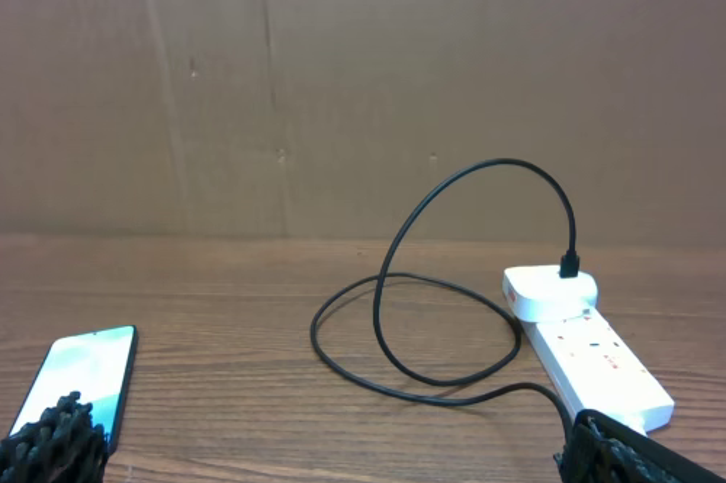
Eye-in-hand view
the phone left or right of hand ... Left.
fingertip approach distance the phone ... 25 cm.
